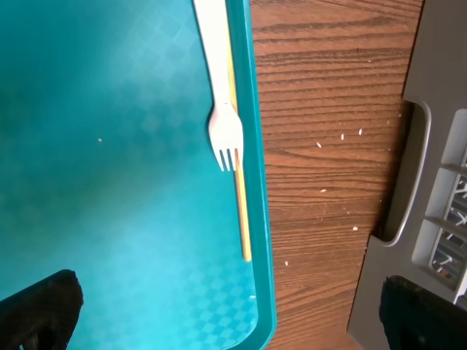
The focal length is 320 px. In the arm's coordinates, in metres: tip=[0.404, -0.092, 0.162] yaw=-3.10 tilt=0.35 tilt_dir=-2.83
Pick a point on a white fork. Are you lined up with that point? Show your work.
White fork: pixel (225, 127)
Spot straight below the gripper: (158, 146)
Offset right in the picture ≈ 0.049 m
Offset up in the picture ≈ 0.014 m
Picture right, in the arm's axes = (cos(yaw), sin(yaw)) = (cos(-3.10), sin(-3.10)) = (-0.999, -0.042)
Picture up, in the arm's axes = (-sin(yaw), cos(yaw)) = (0.042, -0.999)
Move = offset right · picture right + offset up · picture up = 0.049 · (-0.999, -0.042) + 0.014 · (0.042, -0.999) = (-0.048, -0.016) m
New position = tip + move = (0.404, -0.092) + (-0.048, -0.016) = (0.356, -0.108) m
Distance to move = √((-0.048)² + (-0.016)²) = 0.051 m
Lined up (within 0.02 m)? 0.051 ≥ 0.02, so no
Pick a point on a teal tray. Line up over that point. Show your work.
Teal tray: pixel (73, 181)
Spot straight below the gripper: (158, 146)
Offset right in the picture ≈ -0.063 m
Offset up in the picture ≈ -0.020 m
Picture right, in the arm's axes = (cos(yaw), sin(yaw)) = (cos(-3.10), sin(-3.10)) = (-0.999, -0.042)
Picture up, in the arm's axes = (-sin(yaw), cos(yaw)) = (0.042, -0.999)
Move = offset right · picture right + offset up · picture up = -0.063 · (-0.999, -0.042) + (-0.020) · (0.042, -0.999) = (0.062, 0.023) m
New position = tip + move = (0.404, -0.092) + (0.062, 0.023) = (0.466, -0.069) m
Distance to move = √(0.062² + 0.023²) = 0.066 m
Already lined up (within 0.02 m)? 0.066 ≥ 0.02, so no
